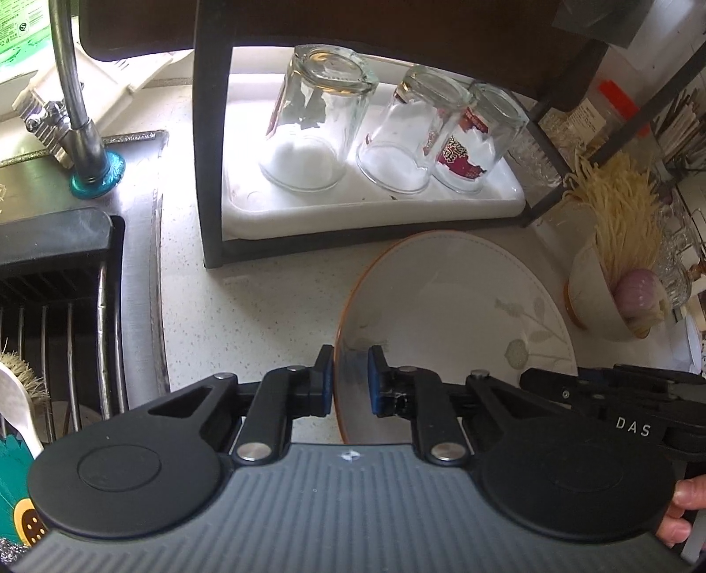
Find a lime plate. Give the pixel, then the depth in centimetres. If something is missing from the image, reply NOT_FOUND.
NOT_FOUND

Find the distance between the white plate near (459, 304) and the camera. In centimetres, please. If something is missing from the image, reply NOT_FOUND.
20.2

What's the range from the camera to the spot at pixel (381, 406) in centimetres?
10.4

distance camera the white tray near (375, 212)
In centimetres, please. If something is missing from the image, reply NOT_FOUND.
20.9

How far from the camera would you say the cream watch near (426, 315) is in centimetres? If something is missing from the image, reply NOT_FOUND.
NOT_FOUND

